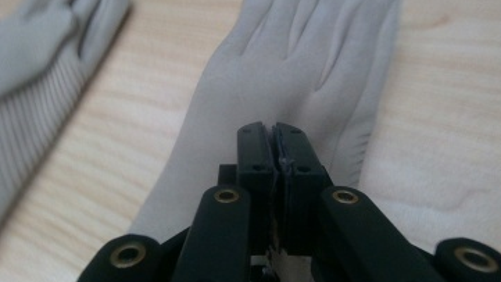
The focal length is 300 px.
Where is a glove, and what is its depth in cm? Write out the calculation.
Location: (296, 70)
Edges: (200, 81), (362, 157)
Apparent size = √((362 − 200)² + (157 − 81)²) = 179 px
Physical size ≈ 8.4 cm
Distance = focal length × physical size / apparent size = 300 × 8.4 / 179 = 14.1 cm
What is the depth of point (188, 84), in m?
0.16
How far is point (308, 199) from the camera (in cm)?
7.7
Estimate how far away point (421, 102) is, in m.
0.14
